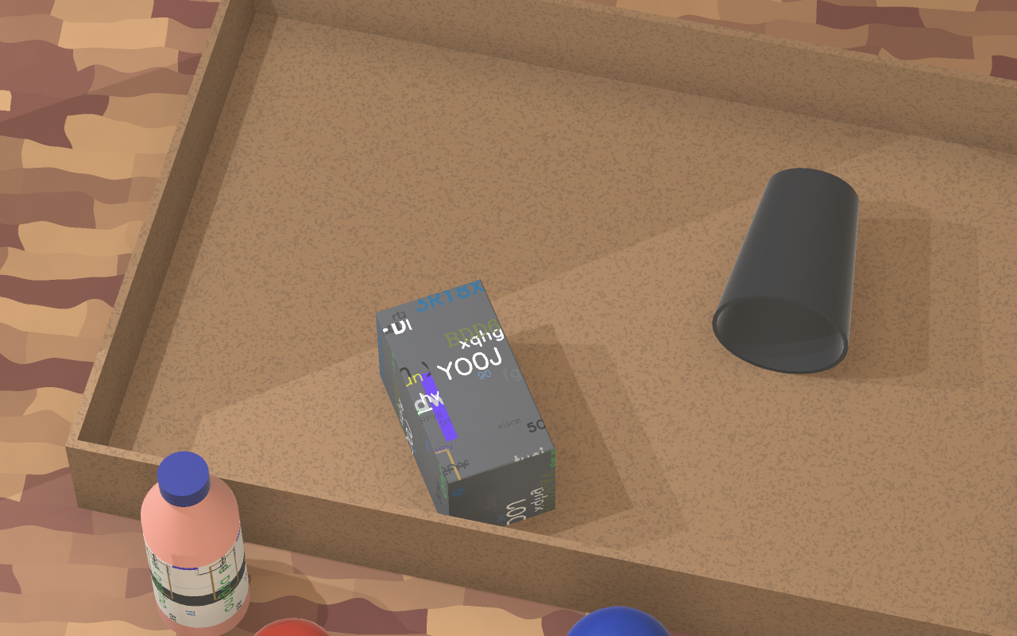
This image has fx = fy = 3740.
What's the depth of the bottle at pixel (195, 548) in this frame, in m? Number only.
=> 2.19
the depth at the box at pixel (466, 408), in m? Number only.
=> 2.27
How far would I have to move to get from the cup at pixel (794, 276) to the bottle at pixel (195, 548) in a straight line, in m? Number only.
=> 0.41
Let me know the depth of the cup at pixel (794, 276). I need it in m. Number only.
=> 2.31
I want to know how far point (405, 67) is from the camera. I need it in m. Number only.
=> 2.51
Tell me the distance from the viewpoint to point (509, 244). I need it in m. Number only.
=> 2.43
What is the depth value of point (831, 332), in m? Number only.
=> 2.37
